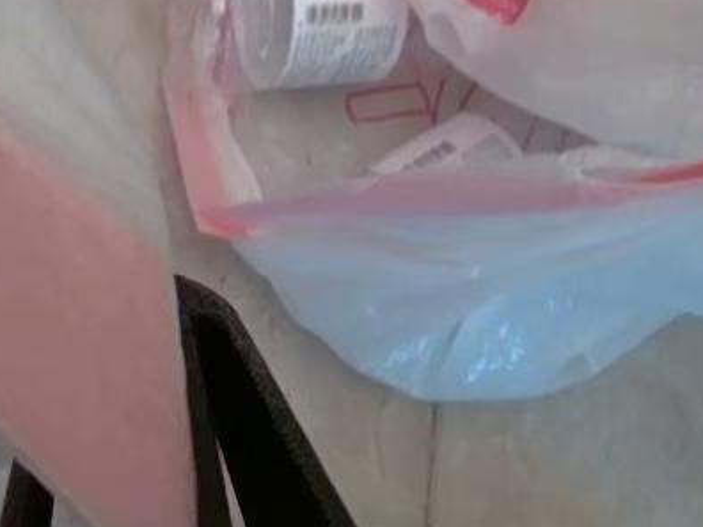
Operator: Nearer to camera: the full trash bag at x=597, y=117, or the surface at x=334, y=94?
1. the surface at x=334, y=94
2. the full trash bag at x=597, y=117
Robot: 2
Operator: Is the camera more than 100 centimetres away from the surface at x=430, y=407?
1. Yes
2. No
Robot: 2
